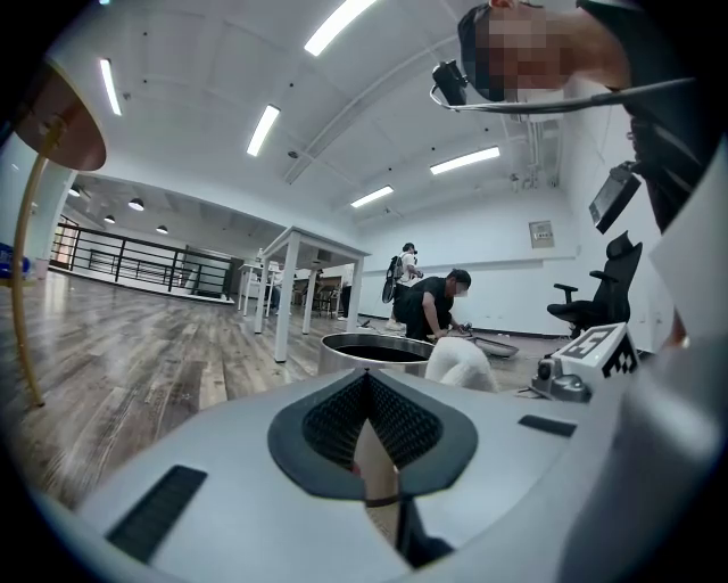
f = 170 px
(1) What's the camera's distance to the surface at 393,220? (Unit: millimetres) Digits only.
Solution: 4969
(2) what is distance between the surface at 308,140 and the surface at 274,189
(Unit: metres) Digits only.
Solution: 1.615
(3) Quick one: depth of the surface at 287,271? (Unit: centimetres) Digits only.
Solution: 88.9
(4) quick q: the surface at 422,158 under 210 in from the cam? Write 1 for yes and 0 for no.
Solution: 1
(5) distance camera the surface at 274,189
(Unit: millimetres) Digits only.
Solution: 3773
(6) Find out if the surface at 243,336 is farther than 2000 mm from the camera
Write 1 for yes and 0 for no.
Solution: 0
